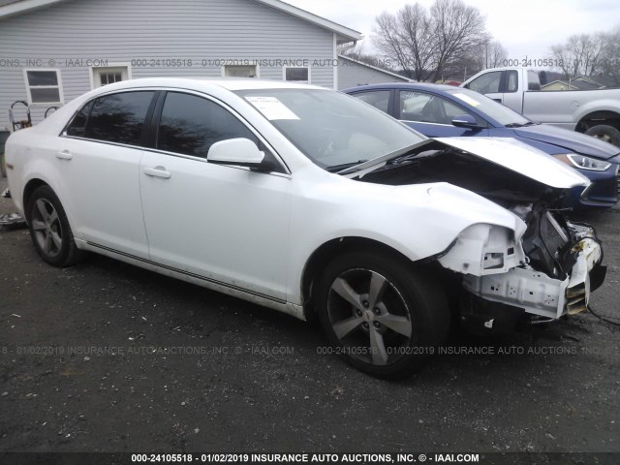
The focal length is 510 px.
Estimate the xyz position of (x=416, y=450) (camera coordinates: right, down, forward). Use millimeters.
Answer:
(474, 976, 2299)

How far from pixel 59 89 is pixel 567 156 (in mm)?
14074

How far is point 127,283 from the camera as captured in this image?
423cm

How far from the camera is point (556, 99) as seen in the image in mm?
9227

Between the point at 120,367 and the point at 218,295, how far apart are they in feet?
3.59

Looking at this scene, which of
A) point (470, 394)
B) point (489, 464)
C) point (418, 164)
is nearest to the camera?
point (489, 464)

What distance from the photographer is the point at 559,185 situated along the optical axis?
268cm

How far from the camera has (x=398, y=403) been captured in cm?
262

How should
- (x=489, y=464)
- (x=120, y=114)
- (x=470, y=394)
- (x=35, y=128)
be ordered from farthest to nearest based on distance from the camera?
(x=35, y=128) > (x=120, y=114) > (x=470, y=394) > (x=489, y=464)

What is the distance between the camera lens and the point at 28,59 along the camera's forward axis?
14.5m

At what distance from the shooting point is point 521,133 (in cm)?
602

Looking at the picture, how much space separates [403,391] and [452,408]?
0.26 metres

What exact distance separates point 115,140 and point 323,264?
197 centimetres

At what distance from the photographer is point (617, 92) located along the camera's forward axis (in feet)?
28.4

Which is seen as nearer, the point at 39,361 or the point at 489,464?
the point at 489,464

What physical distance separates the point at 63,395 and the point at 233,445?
103 cm

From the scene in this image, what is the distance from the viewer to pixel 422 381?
2811 millimetres

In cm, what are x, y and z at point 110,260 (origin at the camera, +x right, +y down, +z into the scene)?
(-184, 26, 477)

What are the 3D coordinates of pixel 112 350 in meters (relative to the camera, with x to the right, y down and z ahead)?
(-1.22, 0.73, 3.18)

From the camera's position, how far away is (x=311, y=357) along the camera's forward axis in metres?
3.08

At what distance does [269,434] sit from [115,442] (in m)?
0.71

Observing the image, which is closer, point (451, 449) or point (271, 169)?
point (451, 449)

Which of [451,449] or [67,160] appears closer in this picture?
[451,449]
